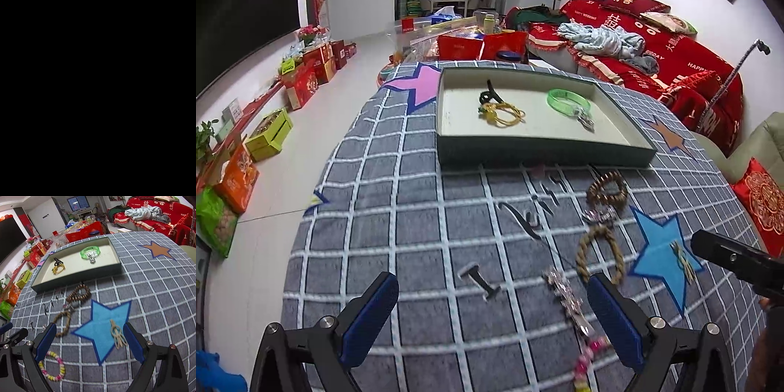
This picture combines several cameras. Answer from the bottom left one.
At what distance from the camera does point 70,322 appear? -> Roughly 0.185 metres from the viewpoint.
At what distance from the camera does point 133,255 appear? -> Roughly 0.273 metres from the viewpoint.
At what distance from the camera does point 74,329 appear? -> Roughly 0.174 metres from the viewpoint.
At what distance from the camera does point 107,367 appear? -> Roughly 0.119 metres from the viewpoint.
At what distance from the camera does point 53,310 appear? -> Roughly 0.214 metres from the viewpoint.
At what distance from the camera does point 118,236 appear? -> Roughly 0.398 metres from the viewpoint.
